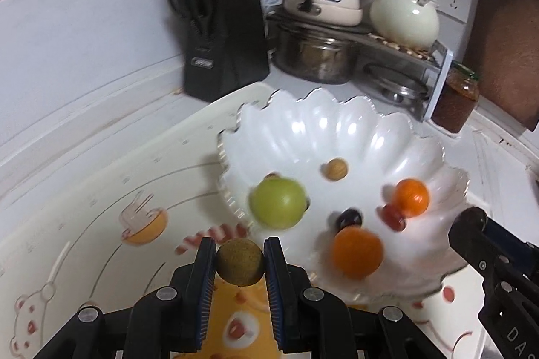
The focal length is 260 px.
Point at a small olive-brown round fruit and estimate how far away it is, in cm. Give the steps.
Pixel: (238, 261)
Opposite edges: (236, 238), (242, 287)
Size in pixels = √((242 − 236)² + (287 − 238)²) = 49 px
Physical size ≈ 2.2 cm
Distance from the camera = focal length × physical size / size in pixels = 260 × 2.2 / 49 = 11.7 cm
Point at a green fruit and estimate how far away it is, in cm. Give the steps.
Pixel: (279, 199)
Opposite edges: (278, 177), (278, 229)
Size in pixels = 229 − 177 = 52 px
Physical size ≈ 4.6 cm
Distance from the camera = focal length × physical size / size in pixels = 260 × 4.6 / 52 = 23.0 cm
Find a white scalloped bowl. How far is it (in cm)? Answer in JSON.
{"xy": [290, 136], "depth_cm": 32.2}
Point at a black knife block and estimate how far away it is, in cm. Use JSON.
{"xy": [232, 61], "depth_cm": 39.5}
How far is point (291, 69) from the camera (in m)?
0.536
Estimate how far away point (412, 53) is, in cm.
38.6
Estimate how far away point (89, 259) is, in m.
0.221
